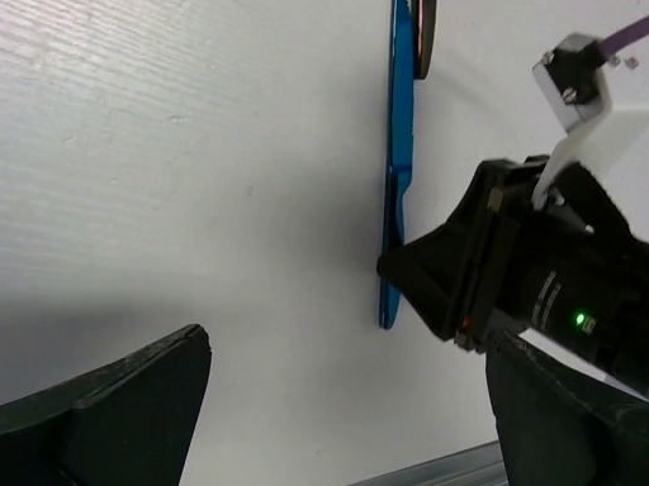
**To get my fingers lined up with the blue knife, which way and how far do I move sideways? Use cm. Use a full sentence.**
Lining my fingers up with the blue knife takes a sideways move of 2.7 centimeters right.

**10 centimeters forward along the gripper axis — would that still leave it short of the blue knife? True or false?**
true

